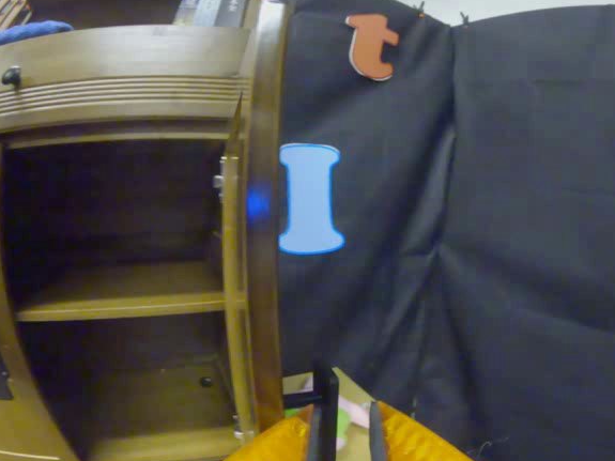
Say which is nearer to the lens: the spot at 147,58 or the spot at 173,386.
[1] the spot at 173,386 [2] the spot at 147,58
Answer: 2
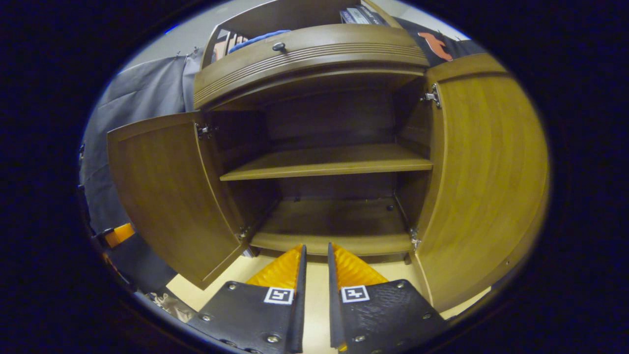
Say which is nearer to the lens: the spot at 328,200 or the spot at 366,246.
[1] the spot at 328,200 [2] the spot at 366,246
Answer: 2
